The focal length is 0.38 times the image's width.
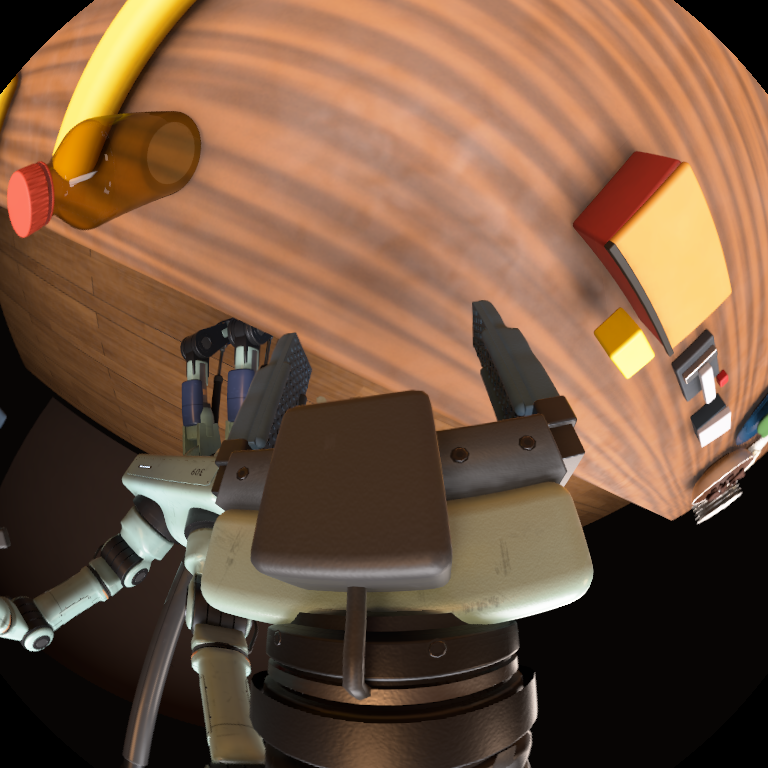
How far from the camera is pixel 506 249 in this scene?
0.583 ft

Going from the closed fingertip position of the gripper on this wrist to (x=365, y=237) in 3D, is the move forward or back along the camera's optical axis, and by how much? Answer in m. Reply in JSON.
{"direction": "forward", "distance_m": 0.025}

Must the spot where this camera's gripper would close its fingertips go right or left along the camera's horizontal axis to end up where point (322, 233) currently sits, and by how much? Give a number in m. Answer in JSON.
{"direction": "left", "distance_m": 0.044}

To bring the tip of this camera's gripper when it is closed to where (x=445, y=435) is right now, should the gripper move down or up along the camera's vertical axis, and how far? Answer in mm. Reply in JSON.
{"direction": "down", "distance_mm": 39}

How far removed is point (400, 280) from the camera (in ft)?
0.67

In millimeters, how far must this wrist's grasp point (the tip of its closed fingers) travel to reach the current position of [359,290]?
74

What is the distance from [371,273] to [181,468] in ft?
1.69

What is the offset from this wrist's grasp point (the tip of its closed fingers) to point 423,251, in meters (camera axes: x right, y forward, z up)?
(0.026, 0.030, 0.066)

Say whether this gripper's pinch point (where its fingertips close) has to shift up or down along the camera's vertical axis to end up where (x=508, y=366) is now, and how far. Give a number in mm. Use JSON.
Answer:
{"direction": "down", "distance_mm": 19}

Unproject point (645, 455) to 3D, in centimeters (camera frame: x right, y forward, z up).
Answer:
(47.3, 36.2, -12.9)

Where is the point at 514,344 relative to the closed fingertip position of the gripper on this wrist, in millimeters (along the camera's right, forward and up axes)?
(52, -48, -10)

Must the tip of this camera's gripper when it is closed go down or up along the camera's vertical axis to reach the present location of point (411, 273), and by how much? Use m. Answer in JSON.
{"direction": "up", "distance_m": 0.054}

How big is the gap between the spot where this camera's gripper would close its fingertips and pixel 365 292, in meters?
0.07

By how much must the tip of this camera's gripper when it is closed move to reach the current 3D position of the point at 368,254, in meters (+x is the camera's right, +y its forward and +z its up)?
(-0.012, 0.034, 0.065)

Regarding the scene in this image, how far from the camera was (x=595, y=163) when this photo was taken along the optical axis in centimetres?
11.8

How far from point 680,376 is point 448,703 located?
396 mm

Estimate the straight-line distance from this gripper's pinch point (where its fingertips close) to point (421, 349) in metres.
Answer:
0.10

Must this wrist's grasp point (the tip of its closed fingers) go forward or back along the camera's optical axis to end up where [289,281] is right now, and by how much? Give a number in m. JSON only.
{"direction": "forward", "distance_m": 0.051}

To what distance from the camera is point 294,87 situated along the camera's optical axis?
105mm

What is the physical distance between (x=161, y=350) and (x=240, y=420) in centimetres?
165.3
